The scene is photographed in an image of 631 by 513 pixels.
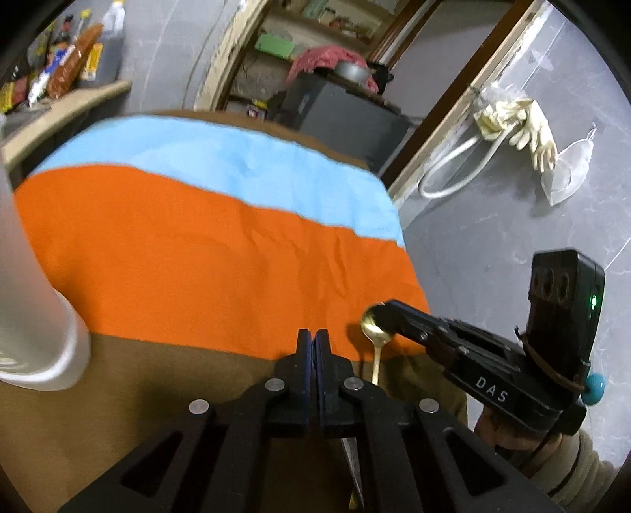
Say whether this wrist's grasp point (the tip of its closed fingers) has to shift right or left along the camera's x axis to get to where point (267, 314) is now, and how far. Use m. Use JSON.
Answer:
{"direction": "left", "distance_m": 0.030}

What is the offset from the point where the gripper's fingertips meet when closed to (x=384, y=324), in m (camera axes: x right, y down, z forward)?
(0.051, 0.000, 0.034)

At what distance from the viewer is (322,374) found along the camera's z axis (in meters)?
0.083

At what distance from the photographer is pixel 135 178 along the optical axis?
6.33 inches

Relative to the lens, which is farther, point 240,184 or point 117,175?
point 240,184

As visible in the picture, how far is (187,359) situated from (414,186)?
34.19 inches

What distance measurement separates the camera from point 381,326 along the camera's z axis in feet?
0.546

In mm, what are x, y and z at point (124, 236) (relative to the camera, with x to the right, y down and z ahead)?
(-136, -28, 136)

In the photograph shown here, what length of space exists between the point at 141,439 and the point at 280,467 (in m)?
0.077

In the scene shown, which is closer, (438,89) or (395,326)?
(395,326)

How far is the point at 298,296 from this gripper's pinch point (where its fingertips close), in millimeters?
62

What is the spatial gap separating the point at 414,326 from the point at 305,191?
0.201 meters

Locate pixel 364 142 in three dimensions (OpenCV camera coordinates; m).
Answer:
(0.244, -0.619, 0.995)

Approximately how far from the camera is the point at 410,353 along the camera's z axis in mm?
205

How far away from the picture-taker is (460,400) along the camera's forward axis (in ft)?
0.639

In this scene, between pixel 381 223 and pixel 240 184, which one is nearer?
pixel 240 184

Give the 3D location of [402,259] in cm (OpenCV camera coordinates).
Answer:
(11.8, -2.0, 30.3)

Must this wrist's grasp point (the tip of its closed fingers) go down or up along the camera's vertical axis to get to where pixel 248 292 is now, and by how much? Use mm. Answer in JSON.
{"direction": "up", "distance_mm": 22}

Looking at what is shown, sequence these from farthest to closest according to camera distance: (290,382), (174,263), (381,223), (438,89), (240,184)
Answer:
(438,89) > (381,223) > (240,184) > (174,263) > (290,382)

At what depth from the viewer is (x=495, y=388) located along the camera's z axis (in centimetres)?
8.3

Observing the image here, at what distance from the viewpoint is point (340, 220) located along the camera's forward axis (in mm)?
281

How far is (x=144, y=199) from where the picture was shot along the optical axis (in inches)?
6.23

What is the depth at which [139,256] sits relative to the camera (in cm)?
13.7

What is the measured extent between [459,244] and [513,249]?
20.3 centimetres

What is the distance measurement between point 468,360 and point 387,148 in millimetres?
1197

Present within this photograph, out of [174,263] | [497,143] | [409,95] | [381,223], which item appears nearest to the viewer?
[174,263]

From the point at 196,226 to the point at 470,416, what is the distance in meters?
0.826
